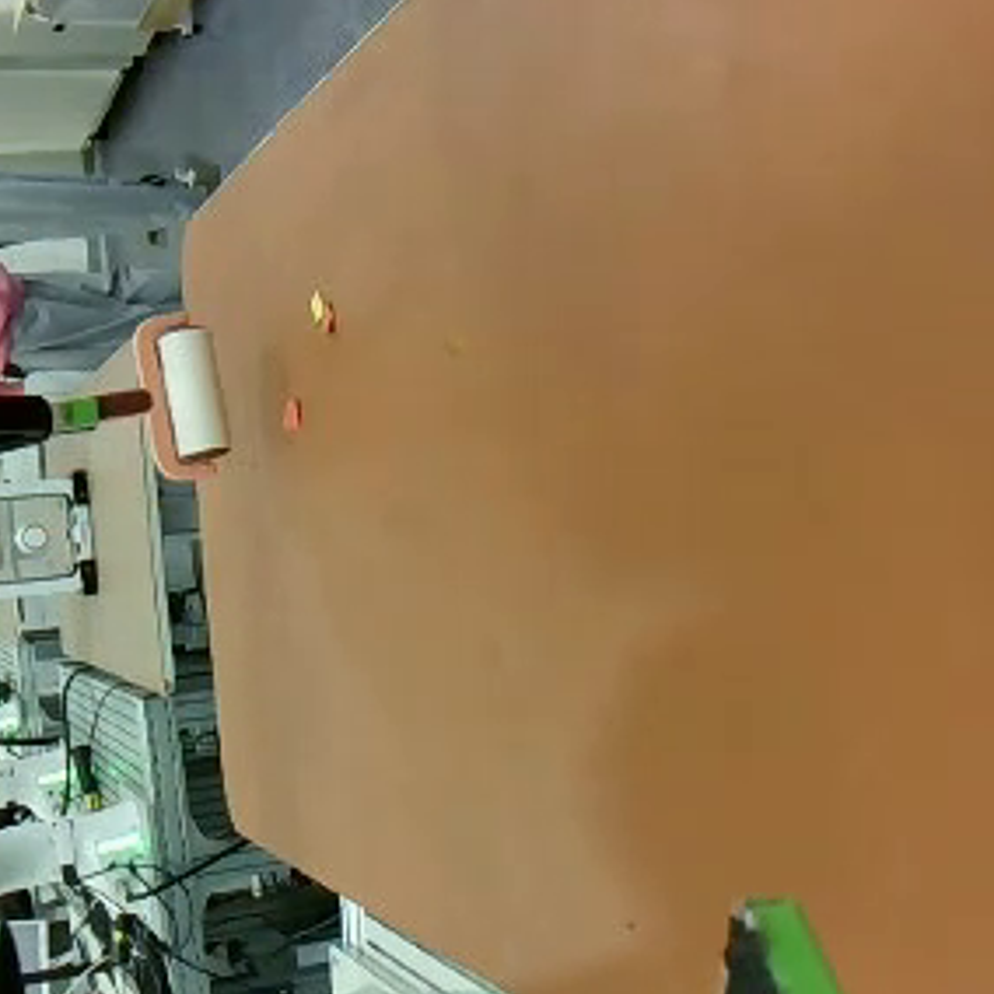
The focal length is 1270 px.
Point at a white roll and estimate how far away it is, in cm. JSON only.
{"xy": [190, 358], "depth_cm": 99.4}
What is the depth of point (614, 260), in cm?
55.1
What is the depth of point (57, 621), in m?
2.974
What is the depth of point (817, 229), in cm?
43.1
